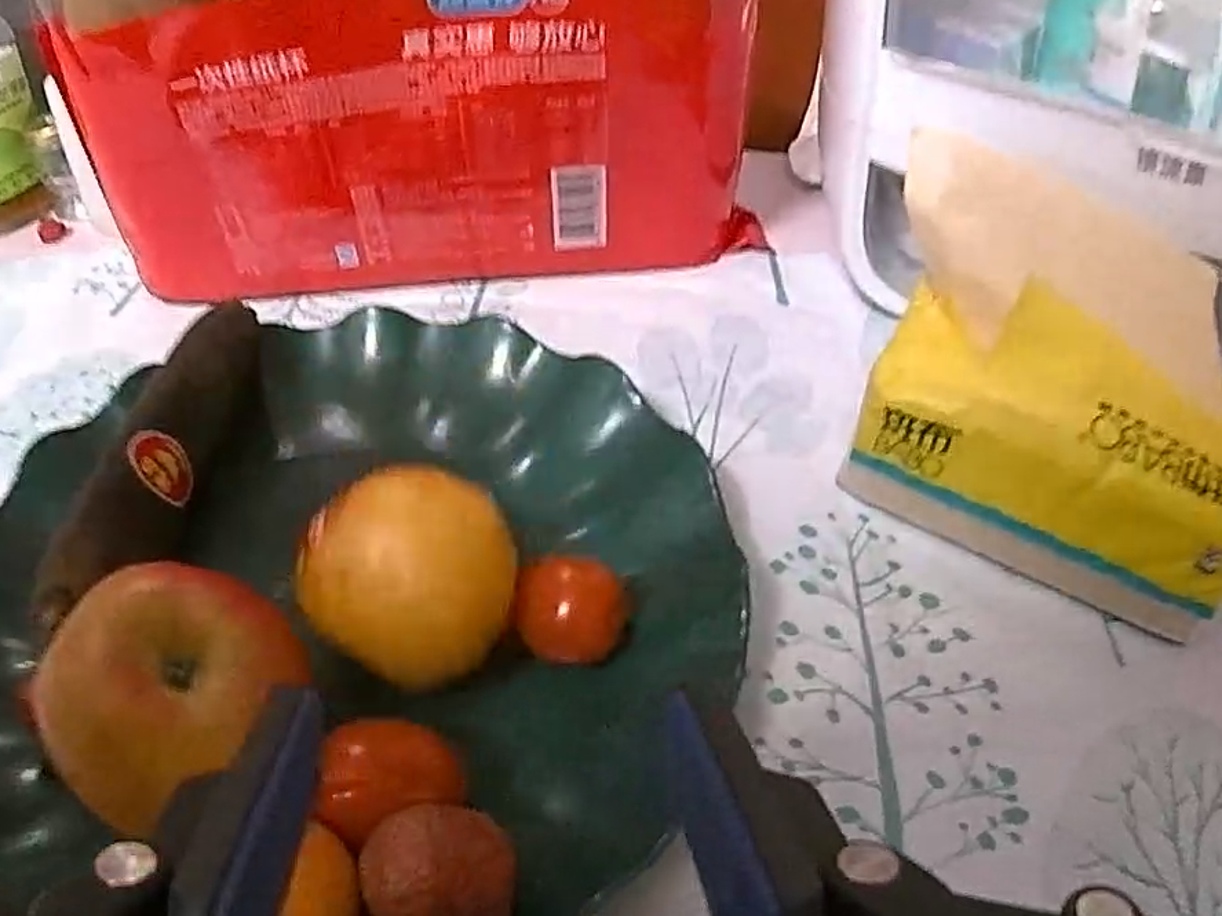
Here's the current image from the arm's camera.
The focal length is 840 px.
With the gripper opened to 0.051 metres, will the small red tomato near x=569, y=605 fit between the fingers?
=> Yes.
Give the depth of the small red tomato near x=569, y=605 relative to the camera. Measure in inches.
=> Relative to the camera, the small red tomato near x=569, y=605 sits at a depth of 8.1 inches.
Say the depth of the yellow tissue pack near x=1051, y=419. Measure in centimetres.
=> The estimated depth of the yellow tissue pack near x=1051, y=419 from the camera is 19.9 centimetres.
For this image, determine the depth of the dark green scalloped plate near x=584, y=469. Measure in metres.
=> From the viewpoint of this photo, the dark green scalloped plate near x=584, y=469 is 0.260 metres away.
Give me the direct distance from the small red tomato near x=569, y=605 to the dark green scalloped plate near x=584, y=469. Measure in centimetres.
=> The real-world distance between the small red tomato near x=569, y=605 and the dark green scalloped plate near x=584, y=469 is approximately 6.5 centimetres.
